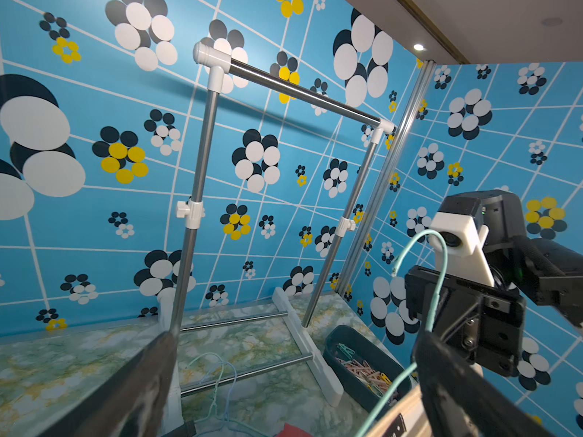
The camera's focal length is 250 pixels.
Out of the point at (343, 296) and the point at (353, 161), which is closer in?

the point at (353, 161)

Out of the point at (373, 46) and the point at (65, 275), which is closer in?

the point at (65, 275)

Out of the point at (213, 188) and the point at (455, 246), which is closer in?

the point at (455, 246)

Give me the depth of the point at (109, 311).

approximately 67.6 centimeters

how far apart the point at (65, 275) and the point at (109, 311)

approximately 14.8 centimeters

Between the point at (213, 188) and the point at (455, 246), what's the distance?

approximately 59.6 centimeters

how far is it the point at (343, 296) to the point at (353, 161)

approximately 61.0 centimeters

